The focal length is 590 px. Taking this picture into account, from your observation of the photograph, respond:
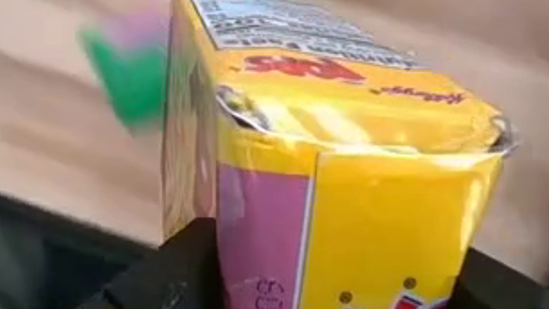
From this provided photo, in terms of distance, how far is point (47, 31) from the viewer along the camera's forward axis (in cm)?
34.5

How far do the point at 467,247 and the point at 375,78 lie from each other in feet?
0.09

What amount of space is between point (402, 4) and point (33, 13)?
0.21m

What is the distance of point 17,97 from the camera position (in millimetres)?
363

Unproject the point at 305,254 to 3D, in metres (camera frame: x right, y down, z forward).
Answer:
(0.004, 0.013, 0.075)

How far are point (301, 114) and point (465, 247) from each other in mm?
28

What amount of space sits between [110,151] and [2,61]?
8.7 cm

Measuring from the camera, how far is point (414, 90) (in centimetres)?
8.4

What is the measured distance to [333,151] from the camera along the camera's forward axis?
7.0 centimetres

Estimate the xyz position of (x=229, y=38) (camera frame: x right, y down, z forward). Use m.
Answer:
(-0.008, -0.020, 0.102)

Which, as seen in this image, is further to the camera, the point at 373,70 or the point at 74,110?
the point at 74,110

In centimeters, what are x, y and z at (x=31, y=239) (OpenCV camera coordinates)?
(-16.7, 5.9, 39.5)

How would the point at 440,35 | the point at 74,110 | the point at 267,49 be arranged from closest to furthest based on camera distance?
the point at 267,49, the point at 440,35, the point at 74,110

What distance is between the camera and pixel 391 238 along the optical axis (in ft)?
0.25

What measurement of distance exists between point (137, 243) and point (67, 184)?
0.06 m

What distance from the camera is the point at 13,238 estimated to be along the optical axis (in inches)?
15.62

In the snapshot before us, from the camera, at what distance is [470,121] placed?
0.08 m

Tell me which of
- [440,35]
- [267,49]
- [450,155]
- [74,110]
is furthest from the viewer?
[74,110]

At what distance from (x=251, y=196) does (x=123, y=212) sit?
324 mm

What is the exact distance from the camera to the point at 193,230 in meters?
0.10

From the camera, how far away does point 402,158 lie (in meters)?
0.07

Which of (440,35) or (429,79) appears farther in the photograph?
(440,35)
